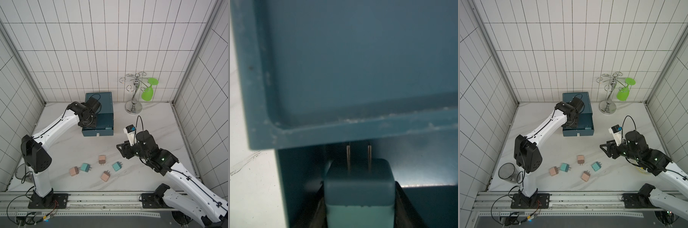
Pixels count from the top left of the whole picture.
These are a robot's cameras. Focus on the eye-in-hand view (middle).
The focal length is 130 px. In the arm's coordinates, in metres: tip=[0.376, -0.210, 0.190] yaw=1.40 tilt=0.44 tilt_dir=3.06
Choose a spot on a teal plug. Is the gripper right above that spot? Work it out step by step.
Teal plug: at (358, 177)
Going straight down, the gripper lands at: (356, 186)
Gap right in the image ≈ 0.002 m
Gap up in the image ≈ 0.019 m
Image right, in the arm's axes = (cos(yaw), sin(yaw)) = (cos(1.40), sin(1.40)) = (0.170, 0.985)
Image up, in the arm's axes = (-sin(yaw), cos(yaw)) = (-0.985, 0.170)
Move = gap right · image right + gap up · image up = 0.002 · (0.170, 0.985) + 0.019 · (-0.985, 0.170) = (-0.018, 0.005) m
New position = tip + move = (0.376, -0.210) + (-0.018, 0.005) = (0.358, -0.205) m
Length of the move = √((-0.018)² + 0.005²) = 0.019 m
Lined up (within 0.02 m)? 0.019 < 0.02, so yes
